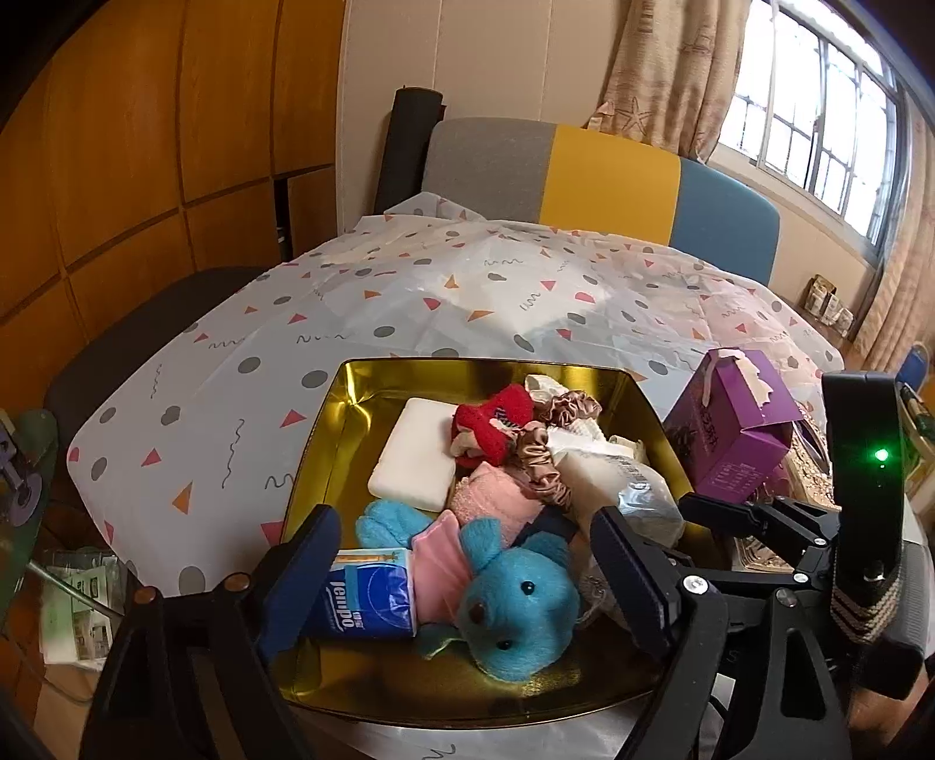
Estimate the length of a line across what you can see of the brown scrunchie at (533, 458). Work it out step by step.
Actual span ≈ 5.6 cm
Edge pixels: (524, 426), (555, 504)
Span in the image = √((555 - 524)² + (504 - 426)²) = 84 px
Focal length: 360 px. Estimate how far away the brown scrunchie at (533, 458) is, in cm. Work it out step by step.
Depth = focal length × actual span / span in the image = 360 × 5.6 / 84 = 24.0 cm
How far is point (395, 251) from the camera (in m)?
0.686
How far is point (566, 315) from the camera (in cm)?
52.5
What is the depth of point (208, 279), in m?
0.624
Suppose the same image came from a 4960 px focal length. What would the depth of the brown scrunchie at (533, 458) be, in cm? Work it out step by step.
Depth = focal length × actual span / span in the image = 4960 × 5.6 / 84 = 330.7 cm
